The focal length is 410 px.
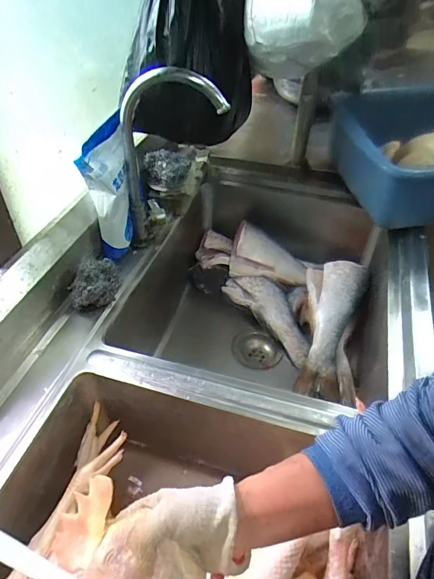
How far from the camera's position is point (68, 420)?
605 mm

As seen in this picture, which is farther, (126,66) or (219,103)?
(126,66)

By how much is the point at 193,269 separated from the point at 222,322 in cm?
15.2

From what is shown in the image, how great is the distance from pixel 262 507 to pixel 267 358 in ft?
1.949

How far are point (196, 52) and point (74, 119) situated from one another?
0.297 metres

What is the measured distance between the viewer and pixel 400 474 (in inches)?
12.72

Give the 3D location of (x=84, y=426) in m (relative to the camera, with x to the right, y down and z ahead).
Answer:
(-0.201, 0.208, 0.625)

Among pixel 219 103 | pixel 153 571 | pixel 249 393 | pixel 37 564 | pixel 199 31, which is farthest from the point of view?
pixel 199 31

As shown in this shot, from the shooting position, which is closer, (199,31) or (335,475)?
(335,475)

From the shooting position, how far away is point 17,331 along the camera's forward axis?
1.973 feet

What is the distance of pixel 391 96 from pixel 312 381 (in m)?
0.703

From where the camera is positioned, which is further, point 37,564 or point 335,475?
point 335,475

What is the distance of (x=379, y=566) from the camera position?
44.5 centimetres

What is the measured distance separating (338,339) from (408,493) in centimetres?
55.5

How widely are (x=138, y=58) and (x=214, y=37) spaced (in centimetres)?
15.0

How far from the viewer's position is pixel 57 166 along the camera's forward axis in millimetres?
664

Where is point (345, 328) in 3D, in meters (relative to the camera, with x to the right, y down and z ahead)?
(0.272, 0.082, 0.875)

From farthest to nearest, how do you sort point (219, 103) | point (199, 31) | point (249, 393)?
point (199, 31) > point (219, 103) > point (249, 393)

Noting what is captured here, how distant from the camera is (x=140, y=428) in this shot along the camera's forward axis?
0.652 meters

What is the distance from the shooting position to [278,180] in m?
1.000

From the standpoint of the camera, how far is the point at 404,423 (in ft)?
1.087

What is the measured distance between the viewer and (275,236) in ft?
3.687

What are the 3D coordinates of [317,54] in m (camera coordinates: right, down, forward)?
(0.164, -0.385, 0.676)
